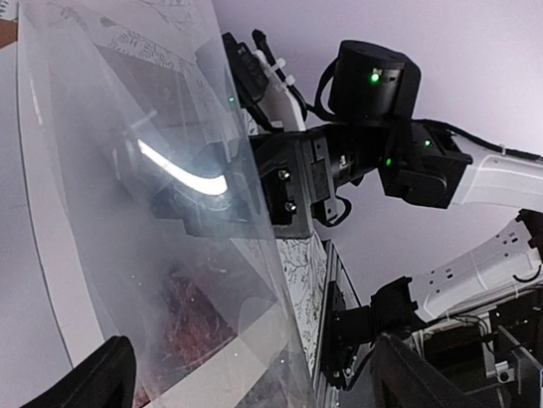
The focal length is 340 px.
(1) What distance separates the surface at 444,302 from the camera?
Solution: 42.4 centimetres
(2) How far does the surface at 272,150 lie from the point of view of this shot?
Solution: 20.3 centimetres
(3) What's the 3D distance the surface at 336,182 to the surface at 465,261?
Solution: 28.6 centimetres
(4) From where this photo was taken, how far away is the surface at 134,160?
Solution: 23.7 centimetres
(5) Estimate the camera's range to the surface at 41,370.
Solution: 12.3 centimetres
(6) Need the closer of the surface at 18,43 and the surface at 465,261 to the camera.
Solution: the surface at 18,43
